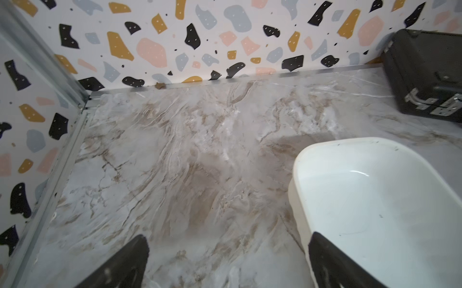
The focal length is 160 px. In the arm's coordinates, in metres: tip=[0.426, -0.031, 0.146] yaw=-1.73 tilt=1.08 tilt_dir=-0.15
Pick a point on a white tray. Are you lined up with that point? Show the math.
White tray: pixel (369, 195)
Where the gripper would land if lowered vertically: (230, 255)
Offset right in the image ≈ 0.206 m
Offset up in the image ≈ 0.068 m
Image right, in the arm's axes = (cos(yaw), sin(yaw)) = (cos(-1.73), sin(-1.73)) = (-0.159, -0.987)
Image up, in the arm's axes = (-sin(yaw), cos(yaw)) = (0.987, -0.159)
Move = offset right × image right + offset up × image up = 0.206 × (-0.159, -0.987) + 0.068 × (0.987, -0.159) = (0.034, -0.214) m
Target = tip + move = (0.426, -0.031) + (0.034, -0.214) = (0.460, -0.245) m
Length of the move = √(0.034² + (-0.214)²) = 0.217 m
Lined up (within 0.02 m)? 0.217 ≥ 0.02, so no
